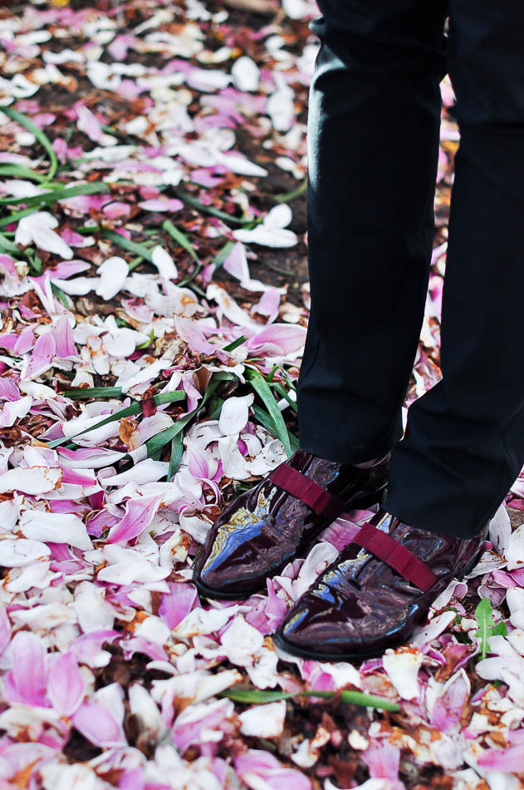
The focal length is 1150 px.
What's the distance from my viewpoint to the pink magnolia petal at (27, 670)? Answer in mm. Number only. Answer: 1085
camera to the white petal at (55, 528) distance pls
Answer in mm. Number only. Answer: 1228
How far does the camera sit from the red grosgrain ribbon strap at (395, 555)? Answer in mm. Number only. Answer: 1191
